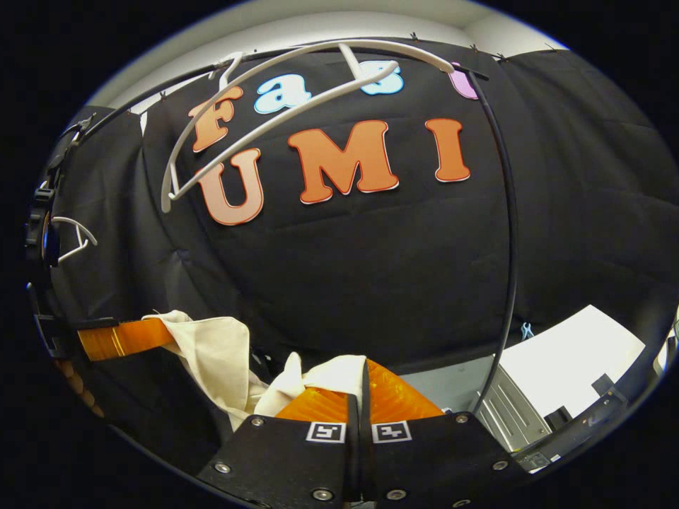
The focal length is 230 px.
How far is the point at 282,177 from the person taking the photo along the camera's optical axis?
79.4cm

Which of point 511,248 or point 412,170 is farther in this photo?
point 412,170

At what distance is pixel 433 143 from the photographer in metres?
0.72

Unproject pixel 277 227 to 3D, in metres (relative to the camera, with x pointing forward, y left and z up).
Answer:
(0.869, 0.246, 0.122)

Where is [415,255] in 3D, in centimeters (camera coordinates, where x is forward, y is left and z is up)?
(87.0, -30.4, -0.4)

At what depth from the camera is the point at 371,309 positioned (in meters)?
0.97

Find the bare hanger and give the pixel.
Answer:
(269, 116)

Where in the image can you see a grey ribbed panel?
(511,413)

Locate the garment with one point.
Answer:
(220, 353)

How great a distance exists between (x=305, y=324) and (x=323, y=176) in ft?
2.52

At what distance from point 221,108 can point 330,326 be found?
1.28m

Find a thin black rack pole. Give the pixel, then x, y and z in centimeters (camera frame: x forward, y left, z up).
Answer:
[510, 213], at (30.6, -29.7, 8.5)

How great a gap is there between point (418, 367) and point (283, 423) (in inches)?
51.96

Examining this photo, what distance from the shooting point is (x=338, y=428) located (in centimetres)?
6.2

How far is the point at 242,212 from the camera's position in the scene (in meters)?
0.85

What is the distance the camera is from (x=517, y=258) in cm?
32.1

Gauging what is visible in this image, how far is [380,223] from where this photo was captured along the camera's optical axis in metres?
0.84

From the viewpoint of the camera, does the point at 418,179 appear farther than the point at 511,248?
Yes

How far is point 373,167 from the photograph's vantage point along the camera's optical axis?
769 mm

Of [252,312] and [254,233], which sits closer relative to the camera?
[254,233]

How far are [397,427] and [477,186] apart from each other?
970 millimetres
